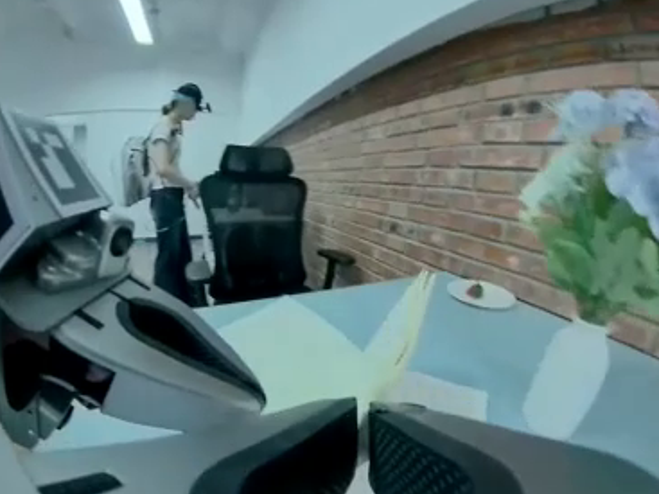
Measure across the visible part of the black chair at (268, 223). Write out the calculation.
True size ≈ 42.9 cm
Opposite edges: (210, 224), (303, 223)
Size in pixels = sqrt((303 - 210)^2 + (224 - 223)^2) = 93 px
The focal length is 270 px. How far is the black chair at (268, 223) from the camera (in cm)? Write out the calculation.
Distance = focal length * true size / size in pixels = 270 * 42.9 / 93 = 124.5 cm
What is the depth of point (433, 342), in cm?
39.2
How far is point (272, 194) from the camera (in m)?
1.216
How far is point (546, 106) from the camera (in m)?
0.460
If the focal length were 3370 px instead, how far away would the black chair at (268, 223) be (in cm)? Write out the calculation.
Distance = focal length * true size / size in pixels = 3370 * 42.9 / 93 = 1554.5 cm
